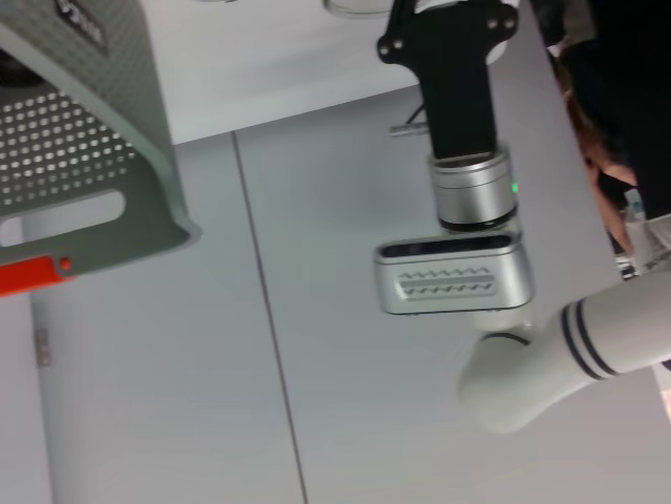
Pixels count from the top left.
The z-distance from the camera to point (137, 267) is 764 mm.
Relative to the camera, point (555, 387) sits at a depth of 482 mm.
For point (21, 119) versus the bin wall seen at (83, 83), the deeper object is point (21, 119).
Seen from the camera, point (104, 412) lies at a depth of 729 mm.
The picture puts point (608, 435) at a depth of 673 mm.
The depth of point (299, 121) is 783 mm.
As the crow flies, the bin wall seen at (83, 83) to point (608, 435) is 613 mm.
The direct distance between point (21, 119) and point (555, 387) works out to 485 mm.
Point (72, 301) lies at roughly 762 mm from the camera.
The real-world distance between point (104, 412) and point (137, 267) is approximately 169 mm.
